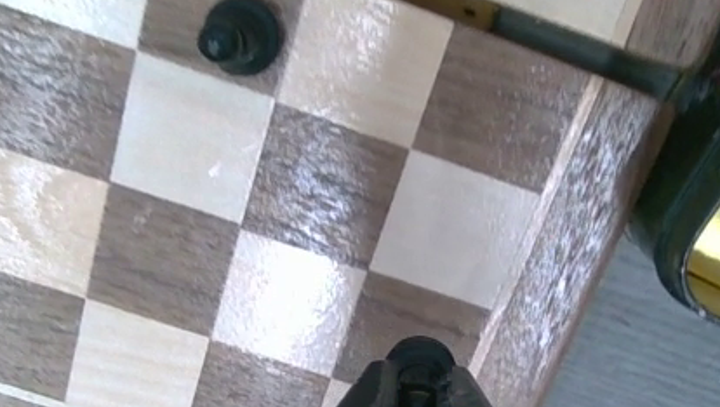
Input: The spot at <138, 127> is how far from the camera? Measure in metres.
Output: 0.172 metres
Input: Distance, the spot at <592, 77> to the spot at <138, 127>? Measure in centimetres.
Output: 9.9 centimetres
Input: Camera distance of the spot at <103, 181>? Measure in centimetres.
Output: 17.6 centimetres
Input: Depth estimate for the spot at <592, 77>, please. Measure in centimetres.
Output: 16.0 centimetres
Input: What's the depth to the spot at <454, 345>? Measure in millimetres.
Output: 178 millimetres
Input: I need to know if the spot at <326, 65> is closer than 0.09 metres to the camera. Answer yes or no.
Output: no
